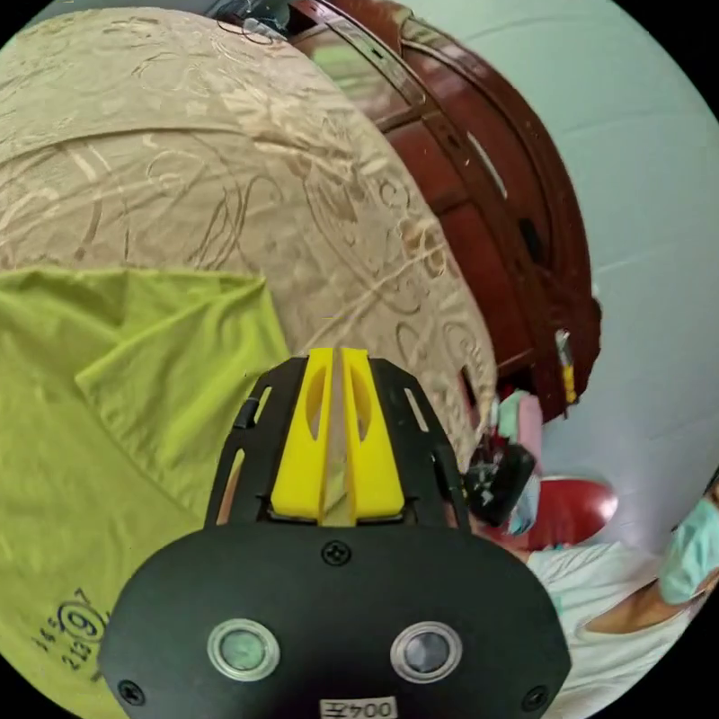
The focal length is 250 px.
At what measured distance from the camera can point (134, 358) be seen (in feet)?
0.543

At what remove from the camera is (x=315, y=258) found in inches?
17.09

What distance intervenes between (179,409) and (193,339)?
0.224 feet

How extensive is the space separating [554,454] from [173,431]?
84.54 inches

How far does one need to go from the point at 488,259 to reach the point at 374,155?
619 millimetres

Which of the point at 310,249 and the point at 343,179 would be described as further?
the point at 343,179

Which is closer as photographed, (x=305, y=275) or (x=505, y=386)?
(x=305, y=275)

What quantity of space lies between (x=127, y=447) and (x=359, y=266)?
538 millimetres

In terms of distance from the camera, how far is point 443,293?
894 mm

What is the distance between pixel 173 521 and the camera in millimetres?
160

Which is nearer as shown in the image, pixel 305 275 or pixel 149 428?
pixel 149 428

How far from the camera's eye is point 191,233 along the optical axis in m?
0.245

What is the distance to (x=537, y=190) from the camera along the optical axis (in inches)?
34.32

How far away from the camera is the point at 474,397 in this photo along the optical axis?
3.010 feet

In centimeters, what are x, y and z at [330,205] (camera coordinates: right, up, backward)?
(-6.4, 36.5, -52.9)

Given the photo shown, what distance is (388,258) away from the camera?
0.693m

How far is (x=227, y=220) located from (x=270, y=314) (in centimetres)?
15.9

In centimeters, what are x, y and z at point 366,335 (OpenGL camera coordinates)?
(1.3, 4.7, -49.5)

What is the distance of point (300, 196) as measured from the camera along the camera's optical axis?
0.446 meters

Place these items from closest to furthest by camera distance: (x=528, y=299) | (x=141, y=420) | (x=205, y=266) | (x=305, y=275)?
(x=141, y=420), (x=205, y=266), (x=305, y=275), (x=528, y=299)

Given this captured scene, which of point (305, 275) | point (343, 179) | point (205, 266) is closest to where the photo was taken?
point (205, 266)

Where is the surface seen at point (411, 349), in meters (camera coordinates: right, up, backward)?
(0.133, 0.026, -0.640)

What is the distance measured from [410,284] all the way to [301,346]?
52.5 cm
